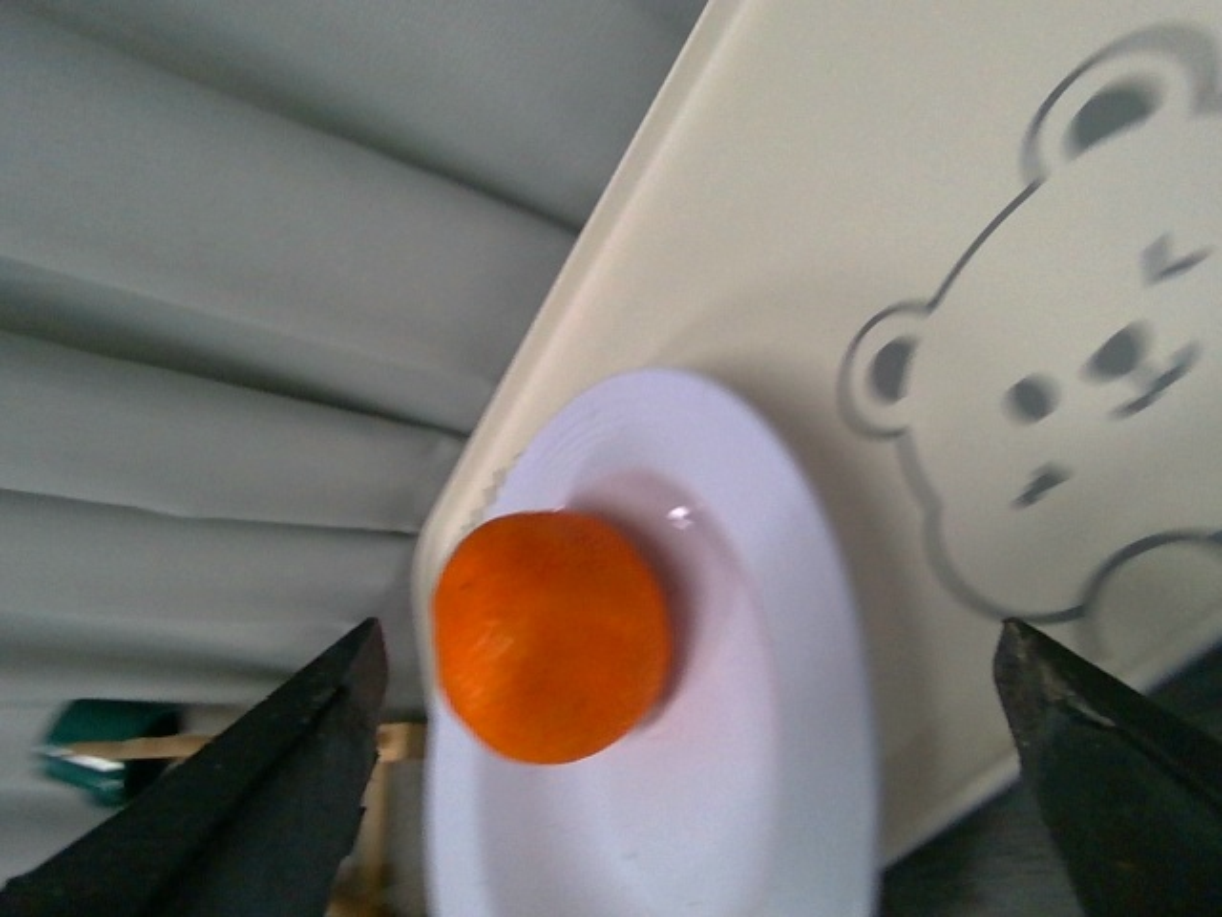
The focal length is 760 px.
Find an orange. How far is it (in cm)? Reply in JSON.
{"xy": [548, 606], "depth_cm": 20.1}
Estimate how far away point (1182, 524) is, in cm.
12.8
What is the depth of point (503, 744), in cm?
20.9
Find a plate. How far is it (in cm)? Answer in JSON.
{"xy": [732, 807], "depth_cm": 20.7}
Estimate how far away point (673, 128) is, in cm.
30.1
